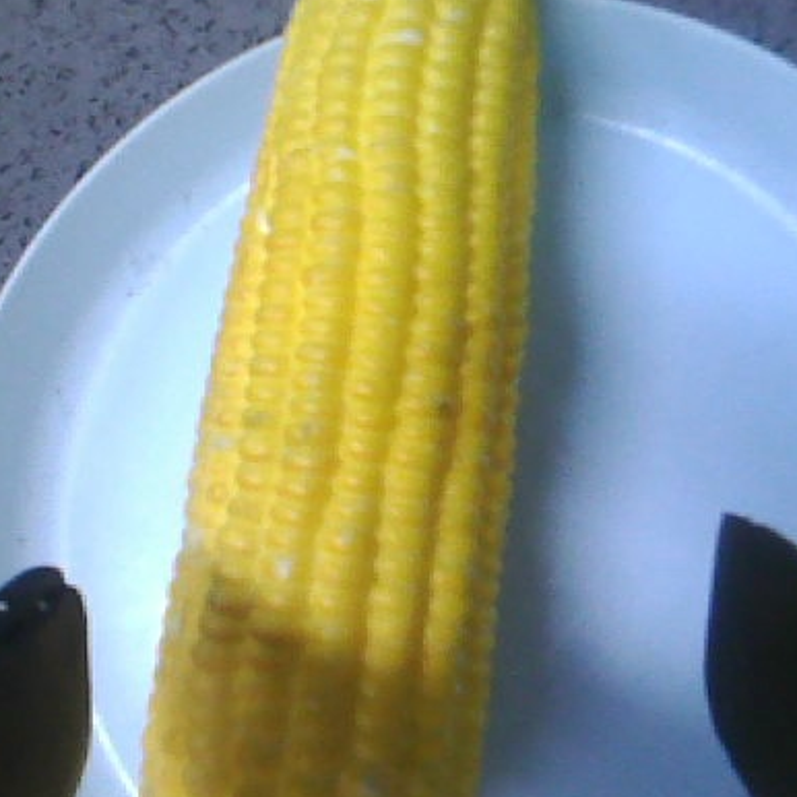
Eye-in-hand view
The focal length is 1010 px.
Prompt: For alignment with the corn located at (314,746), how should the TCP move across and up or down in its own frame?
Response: It's 0.5in left and 0.8in down.

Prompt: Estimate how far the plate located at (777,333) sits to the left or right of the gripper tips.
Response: Should be 2.5in right.

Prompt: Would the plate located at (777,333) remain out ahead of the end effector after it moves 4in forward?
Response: nope

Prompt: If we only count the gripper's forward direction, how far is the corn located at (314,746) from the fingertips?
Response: That'd be 0.2in.

